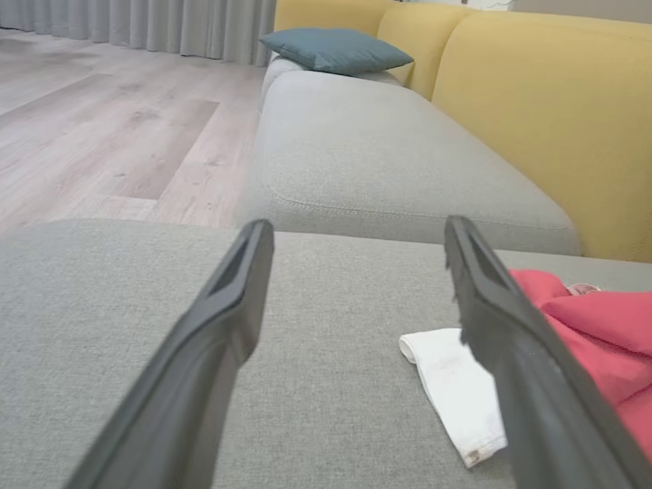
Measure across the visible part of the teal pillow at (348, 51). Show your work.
Actual size ≈ 60.2 cm
Edges: (265, 45), (411, 57)
Apparent size = √((411 − 265)² + (57 − 45)²) = 146 px
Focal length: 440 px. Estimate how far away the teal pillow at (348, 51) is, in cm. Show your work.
Distance = focal length × actual size ÷ apparent size = 440 × 60.2 ÷ 146 = 181.4 cm
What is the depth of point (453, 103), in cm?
145.7
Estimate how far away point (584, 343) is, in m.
0.240
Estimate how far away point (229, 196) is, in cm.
134.8
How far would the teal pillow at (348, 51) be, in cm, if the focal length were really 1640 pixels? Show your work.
Distance = focal length × actual size ÷ apparent size = 1640 × 60.2 ÷ 146 = 676.2 cm
